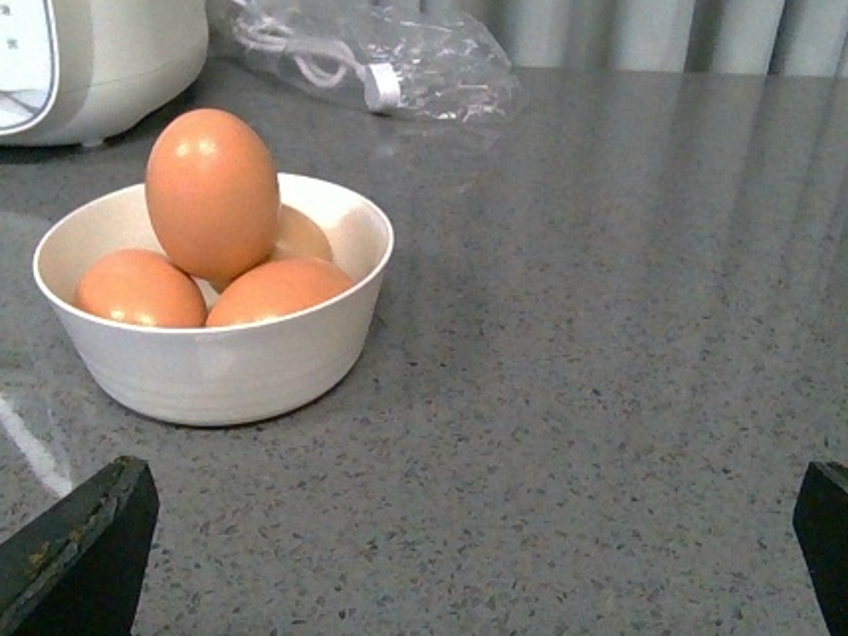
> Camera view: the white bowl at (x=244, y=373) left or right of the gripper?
Left.
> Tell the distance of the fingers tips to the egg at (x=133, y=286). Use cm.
17.9 centimeters.
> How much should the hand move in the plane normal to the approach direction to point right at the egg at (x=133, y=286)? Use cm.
Left by 9.3 centimeters, down by 5.1 centimeters.
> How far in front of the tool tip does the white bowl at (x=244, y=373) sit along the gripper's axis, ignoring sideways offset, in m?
0.117 meters.
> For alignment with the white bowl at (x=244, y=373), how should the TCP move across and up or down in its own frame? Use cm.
Left by 5.4 centimeters, down by 6.5 centimeters.
